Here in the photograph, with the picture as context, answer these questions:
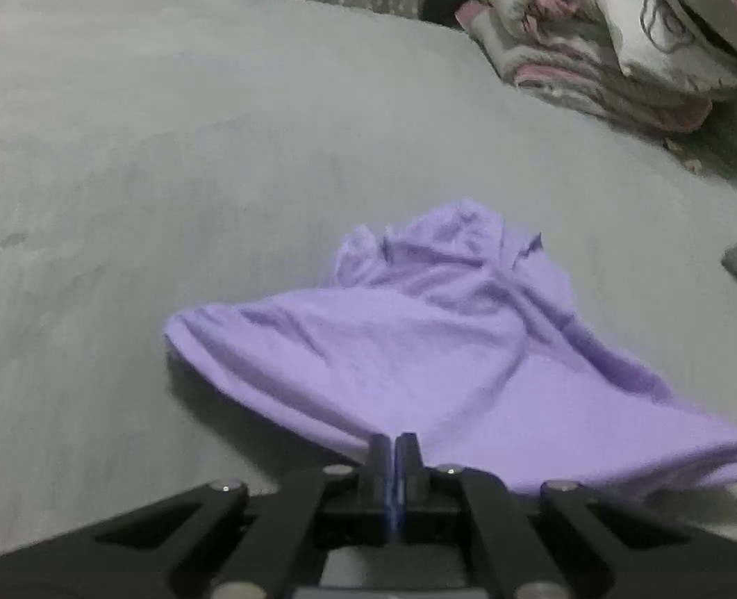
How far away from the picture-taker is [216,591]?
6.0 cm

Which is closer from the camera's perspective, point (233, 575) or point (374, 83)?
point (233, 575)

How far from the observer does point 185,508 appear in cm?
8.5

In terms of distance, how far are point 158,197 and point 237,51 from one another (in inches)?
17.81

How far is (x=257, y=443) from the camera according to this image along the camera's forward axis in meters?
0.214

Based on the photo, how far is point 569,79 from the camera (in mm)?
913

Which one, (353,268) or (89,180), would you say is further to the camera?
(89,180)

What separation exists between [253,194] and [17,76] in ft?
1.361

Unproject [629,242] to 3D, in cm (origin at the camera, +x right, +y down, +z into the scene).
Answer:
(26.8, -6.1, 48.5)

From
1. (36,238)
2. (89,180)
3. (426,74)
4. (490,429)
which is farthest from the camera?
(426,74)

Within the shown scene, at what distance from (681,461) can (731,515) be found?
0.296 feet

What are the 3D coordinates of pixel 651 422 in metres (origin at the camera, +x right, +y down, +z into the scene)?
(0.142, 0.061, 0.227)

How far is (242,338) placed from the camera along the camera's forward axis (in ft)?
0.735

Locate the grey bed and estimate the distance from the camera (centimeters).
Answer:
[83, 181], 34.0 centimeters

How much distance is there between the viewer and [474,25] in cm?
126.7

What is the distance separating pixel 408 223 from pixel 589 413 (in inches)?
8.33

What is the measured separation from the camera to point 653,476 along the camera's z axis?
0.664 ft

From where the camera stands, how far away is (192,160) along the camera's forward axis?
0.395m
